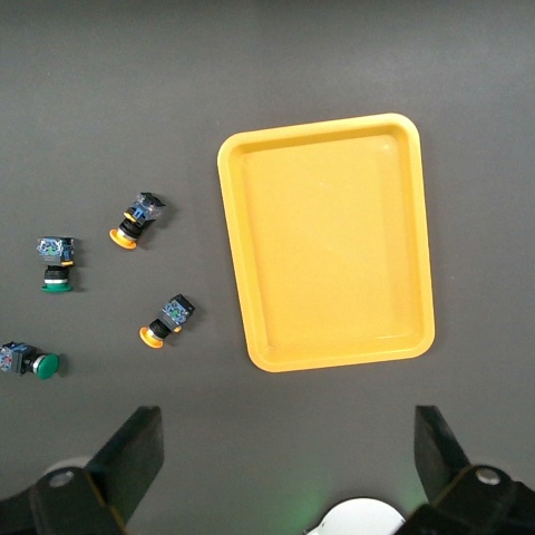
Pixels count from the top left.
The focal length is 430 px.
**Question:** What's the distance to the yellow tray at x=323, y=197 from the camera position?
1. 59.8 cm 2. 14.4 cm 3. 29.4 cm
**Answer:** 1

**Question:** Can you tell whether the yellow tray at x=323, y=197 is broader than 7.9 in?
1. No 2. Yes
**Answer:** 2

